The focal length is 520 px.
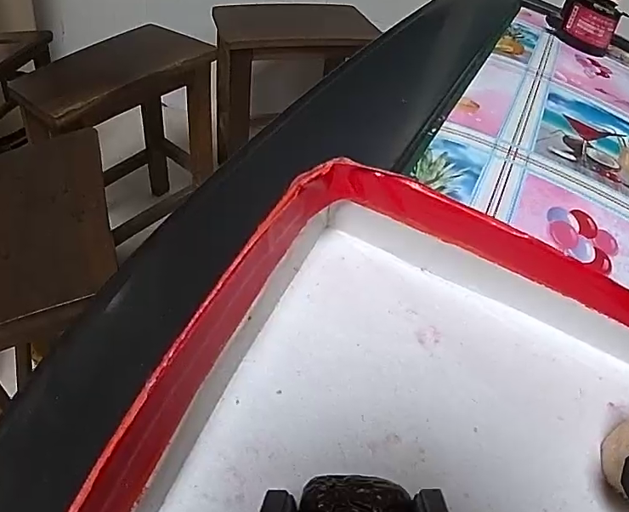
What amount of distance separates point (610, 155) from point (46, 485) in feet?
1.15

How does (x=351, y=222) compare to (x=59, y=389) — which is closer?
(x=59, y=389)

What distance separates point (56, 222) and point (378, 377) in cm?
58.3

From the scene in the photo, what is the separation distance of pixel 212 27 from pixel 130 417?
156.3 centimetres

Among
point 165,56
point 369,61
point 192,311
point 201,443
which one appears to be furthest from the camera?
point 165,56

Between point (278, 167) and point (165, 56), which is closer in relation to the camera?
point (278, 167)

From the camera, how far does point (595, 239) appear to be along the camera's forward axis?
23.5cm

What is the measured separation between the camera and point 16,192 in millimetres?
653

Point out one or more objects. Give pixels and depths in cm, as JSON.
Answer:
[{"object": "small red box", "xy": [592, 18], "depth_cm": 43.3}]

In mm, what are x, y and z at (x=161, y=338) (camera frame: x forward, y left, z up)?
(166, 50, -26)

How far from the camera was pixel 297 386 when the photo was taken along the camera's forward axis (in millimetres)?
148

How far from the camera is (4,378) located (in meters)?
0.86

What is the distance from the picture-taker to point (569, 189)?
0.26 m

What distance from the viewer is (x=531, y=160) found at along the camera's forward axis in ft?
0.90

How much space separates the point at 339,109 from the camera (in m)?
0.28

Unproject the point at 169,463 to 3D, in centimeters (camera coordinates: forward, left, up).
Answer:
(12.0, 3.7, -5.0)

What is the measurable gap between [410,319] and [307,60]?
4.059 feet

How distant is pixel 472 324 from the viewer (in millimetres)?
173
